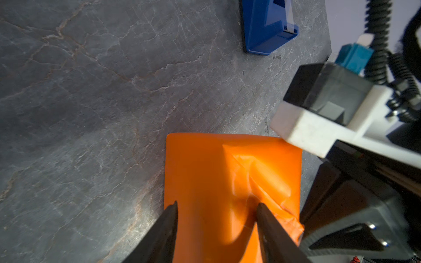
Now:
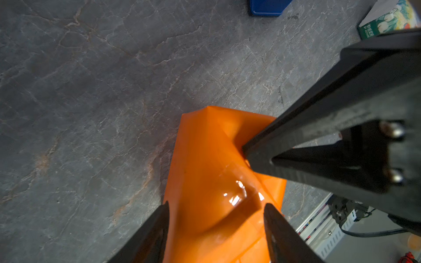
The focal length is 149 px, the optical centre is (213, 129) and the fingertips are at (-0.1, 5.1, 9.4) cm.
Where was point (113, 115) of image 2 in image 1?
[97, 147]
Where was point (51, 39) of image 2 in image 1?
[20, 51]
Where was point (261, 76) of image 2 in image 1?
[252, 107]
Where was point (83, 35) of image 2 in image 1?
[67, 51]
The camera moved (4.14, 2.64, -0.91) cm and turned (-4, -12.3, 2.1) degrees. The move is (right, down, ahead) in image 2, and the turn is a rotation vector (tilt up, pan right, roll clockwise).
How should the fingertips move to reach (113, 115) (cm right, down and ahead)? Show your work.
Same point in image 1: (97, 147)
Lens distortion: small
Corrected for the turn = (97, 147) rotated by (4, 12.3, -2.1) degrees = (143, 138)
Parallax in x = 143 - 113 = 30 px
Pixels from centre = 143 - 213 = -70 px
Depth = (focal length × move right - pixels from centre × move ahead) / parallax = (149 × 4.14 - (-70) × (-0.91)) / 30 = (616.86 - 63.7) / 30 = 553.16 / 30 = 18.4 cm
Right of the camera = (x - centre x) × depth / focal length = (113 - 213) × 18.4 / 149 = -12.3 cm
Down from the camera = (y - centre y) × depth / focal length = (115 - 129) × 18.4 / 149 = -1.7 cm
Offset = (right, down, depth) - fingertips = (-12.3, -1.7, 18.4) - (-0.1, 5.1, 9.4) = (-12.2, -6.8, 9.0) cm
Would closing now pinch that exact spot? no
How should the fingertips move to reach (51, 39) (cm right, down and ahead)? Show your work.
Same point in image 1: (20, 51)
Lens distortion: small
Corrected for the turn = (20, 51) rotated by (4, 12.3, -2.1) degrees = (81, 61)
Parallax in x = 81 - 51 = 30 px
Pixels from centre = 81 - 213 = -132 px
Depth = (focal length × move right - pixels from centre × move ahead) / parallax = (149 × 4.14 - (-132) × (-0.91)) / 30 = (616.86 - 120.12) / 30 = 496.74 / 30 = 16.6 cm
Right of the camera ≈ -18.1 cm
Down from the camera ≈ -9.4 cm
Offset = (right, down, depth) - fingertips = (-18.1, -9.4, 16.6) - (-0.1, 5.1, 9.4) = (-18.0, -14.5, 7.2) cm
Would closing now pinch that exact spot? no
